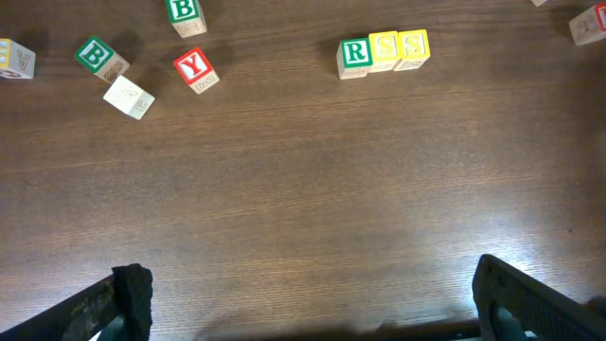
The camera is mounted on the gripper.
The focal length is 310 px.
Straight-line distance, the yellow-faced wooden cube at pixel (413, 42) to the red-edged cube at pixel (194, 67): 22.5 centimeters.
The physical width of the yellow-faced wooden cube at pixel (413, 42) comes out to 3.2 centimeters.
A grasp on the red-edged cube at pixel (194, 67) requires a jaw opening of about 3.0 centimeters.
